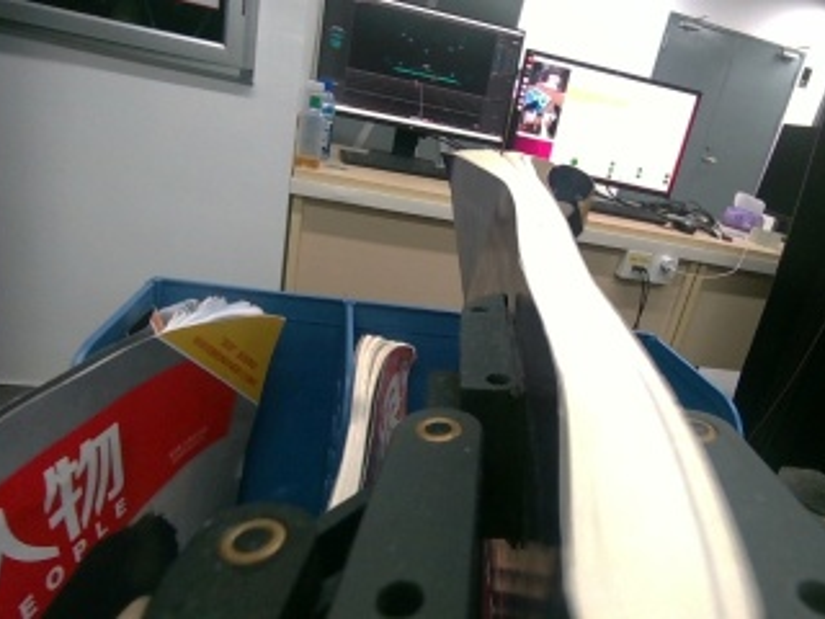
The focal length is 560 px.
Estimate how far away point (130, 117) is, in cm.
124.6
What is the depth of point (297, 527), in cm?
6.0
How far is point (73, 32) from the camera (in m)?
1.163
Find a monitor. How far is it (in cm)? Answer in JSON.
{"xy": [601, 119], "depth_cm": 184.3}
